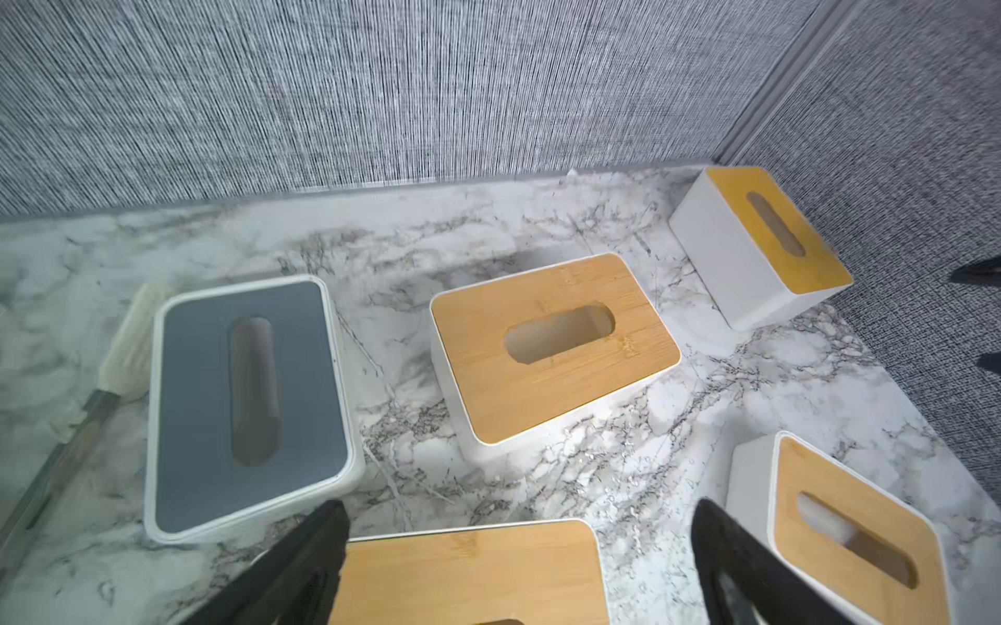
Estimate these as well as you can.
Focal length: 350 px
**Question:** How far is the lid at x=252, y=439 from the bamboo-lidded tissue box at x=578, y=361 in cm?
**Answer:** Roughly 25.2 centimetres in a straight line.

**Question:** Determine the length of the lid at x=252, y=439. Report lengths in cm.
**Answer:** Approximately 17.0 centimetres.

